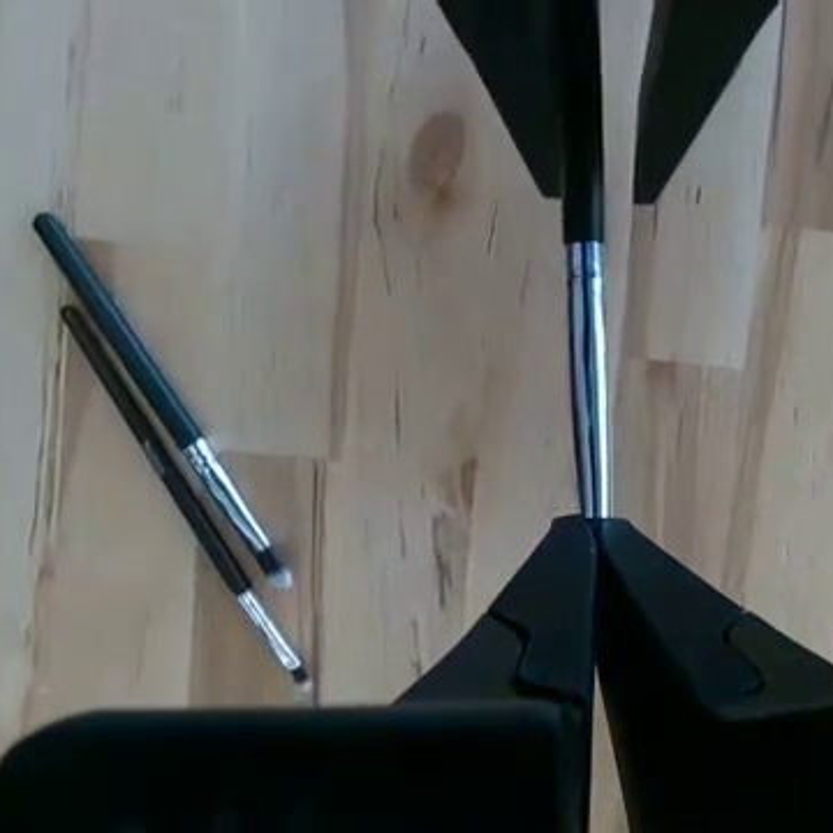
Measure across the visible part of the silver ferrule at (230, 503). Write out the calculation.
True size: about 4.0 cm
Opposite edges: (194, 445), (260, 551)
Apparent size = sqrt((260 - 194)^2 + (551 - 445)^2) = 125 px
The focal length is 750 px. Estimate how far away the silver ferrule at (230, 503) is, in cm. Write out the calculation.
Distance from the camera = focal length * true size / apparent size = 750 * 4.0 / 125 = 24.0 cm
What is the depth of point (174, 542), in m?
0.243
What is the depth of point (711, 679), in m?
0.063
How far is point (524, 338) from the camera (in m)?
0.249
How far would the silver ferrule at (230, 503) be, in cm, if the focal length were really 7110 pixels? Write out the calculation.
Distance from the camera = focal length * true size / apparent size = 7110 * 4.0 / 125 = 227.5 cm
